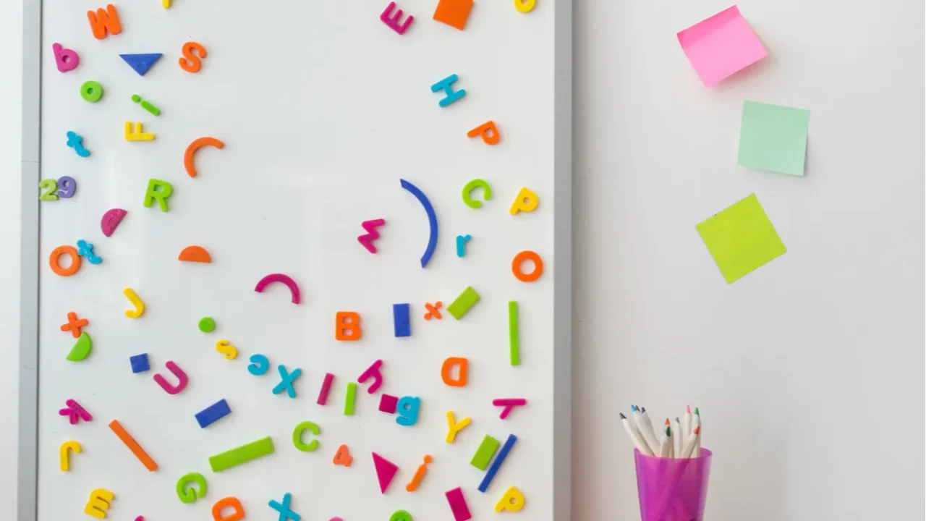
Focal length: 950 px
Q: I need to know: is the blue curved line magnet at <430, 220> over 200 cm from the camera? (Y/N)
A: N
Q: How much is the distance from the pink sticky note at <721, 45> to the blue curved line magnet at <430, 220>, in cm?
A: Roughly 38.2 cm
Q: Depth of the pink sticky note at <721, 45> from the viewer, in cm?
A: Roughly 106.5 cm
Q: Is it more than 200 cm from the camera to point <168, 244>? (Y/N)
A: N
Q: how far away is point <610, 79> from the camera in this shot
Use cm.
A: Roughly 109.4 cm
